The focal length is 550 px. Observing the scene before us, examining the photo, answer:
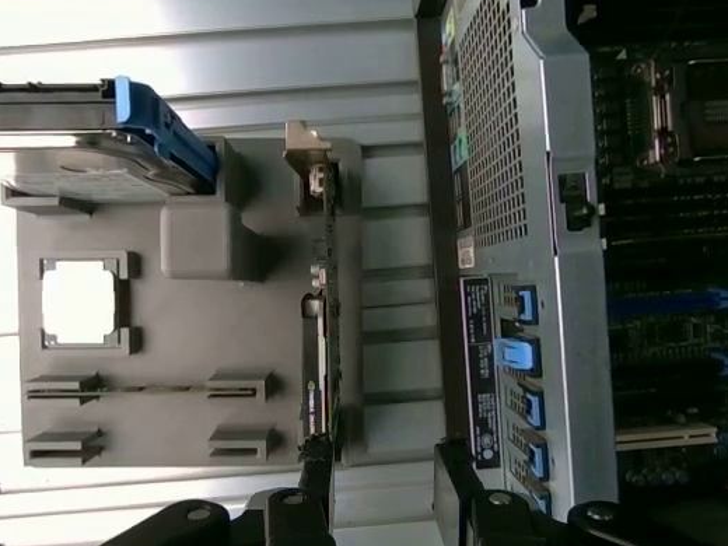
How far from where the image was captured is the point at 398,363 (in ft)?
1.166

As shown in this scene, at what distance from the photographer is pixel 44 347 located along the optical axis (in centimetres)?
33.1

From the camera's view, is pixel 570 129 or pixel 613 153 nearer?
pixel 570 129

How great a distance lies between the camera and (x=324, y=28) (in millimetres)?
358

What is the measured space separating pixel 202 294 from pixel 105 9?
19.4 cm

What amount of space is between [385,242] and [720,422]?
9.36 inches

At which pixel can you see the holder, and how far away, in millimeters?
(175, 340), 346 millimeters

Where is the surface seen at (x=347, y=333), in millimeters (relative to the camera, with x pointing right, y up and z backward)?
(-10, -39, -348)

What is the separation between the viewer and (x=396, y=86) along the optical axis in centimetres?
35.8

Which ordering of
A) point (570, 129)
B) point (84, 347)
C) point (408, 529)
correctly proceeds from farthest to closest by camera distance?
1. point (408, 529)
2. point (84, 347)
3. point (570, 129)

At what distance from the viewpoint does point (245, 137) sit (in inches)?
13.84

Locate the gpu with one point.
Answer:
[317,293]

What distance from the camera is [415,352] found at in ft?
1.168

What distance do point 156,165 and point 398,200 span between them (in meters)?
0.161

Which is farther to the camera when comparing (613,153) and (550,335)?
(613,153)

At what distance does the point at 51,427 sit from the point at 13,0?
0.276m

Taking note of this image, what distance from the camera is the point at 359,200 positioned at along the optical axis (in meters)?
0.353

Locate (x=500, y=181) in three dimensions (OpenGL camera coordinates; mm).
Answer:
(60, 40, -247)

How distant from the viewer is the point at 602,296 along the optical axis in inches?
7.43
